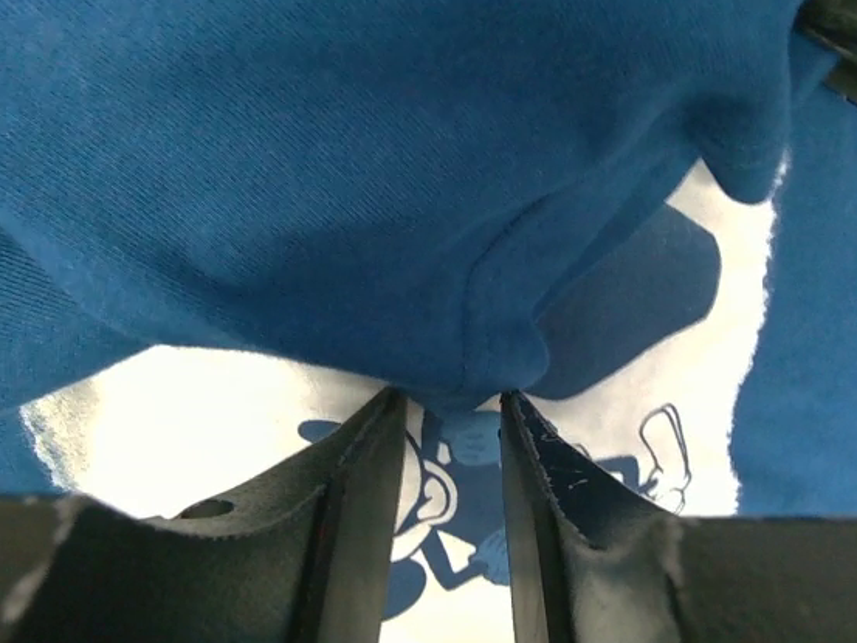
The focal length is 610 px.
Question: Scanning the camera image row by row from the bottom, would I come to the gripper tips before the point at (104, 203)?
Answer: yes

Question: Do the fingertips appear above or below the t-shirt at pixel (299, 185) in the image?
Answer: below

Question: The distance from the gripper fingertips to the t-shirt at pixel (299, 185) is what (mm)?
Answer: 70

